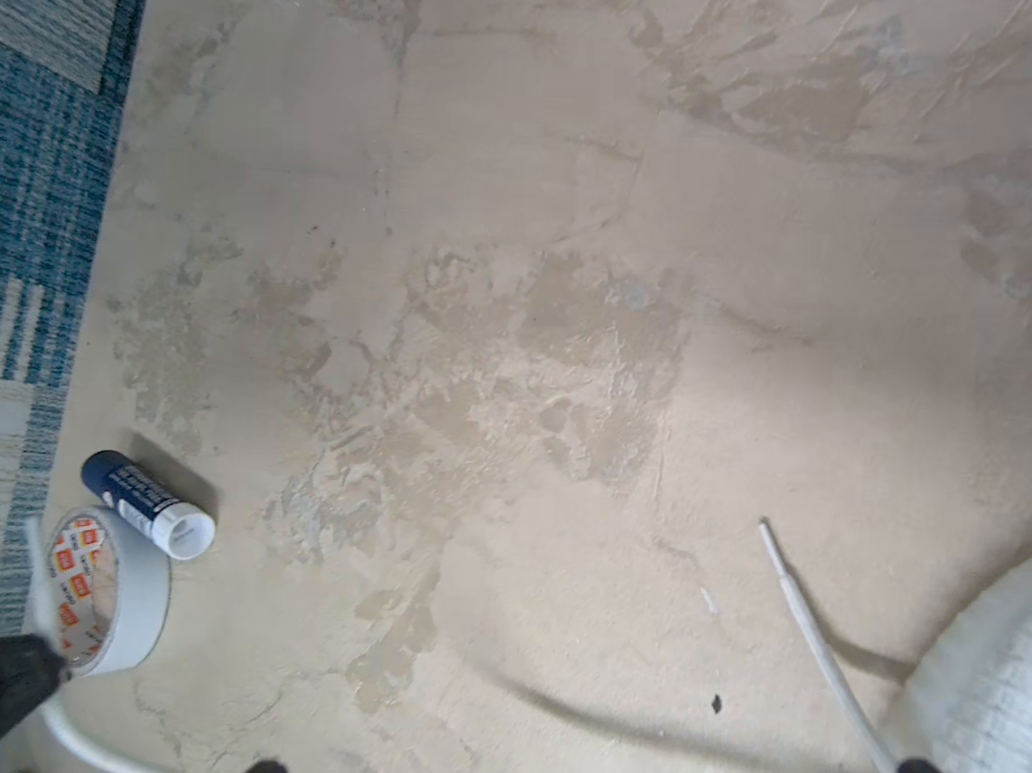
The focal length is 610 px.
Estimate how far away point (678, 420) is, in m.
0.223
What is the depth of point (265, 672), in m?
0.308
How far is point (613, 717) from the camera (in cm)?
22.5
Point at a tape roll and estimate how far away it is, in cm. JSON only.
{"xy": [108, 570], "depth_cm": 35.4}
